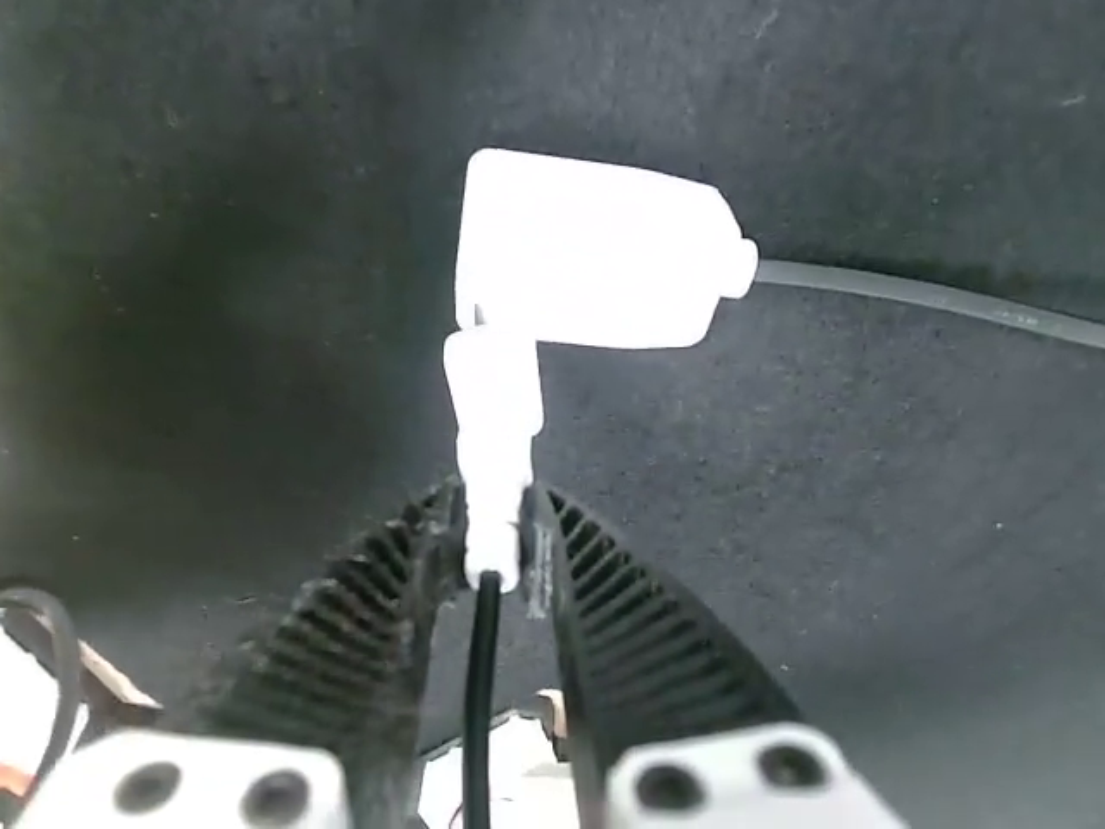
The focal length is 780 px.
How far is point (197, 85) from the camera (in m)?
0.140
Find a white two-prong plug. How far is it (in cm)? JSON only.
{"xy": [492, 423], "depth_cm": 13.0}
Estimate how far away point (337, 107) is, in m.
0.142
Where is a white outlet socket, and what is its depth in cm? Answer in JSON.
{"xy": [596, 251], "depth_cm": 13.8}
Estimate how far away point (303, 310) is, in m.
0.168
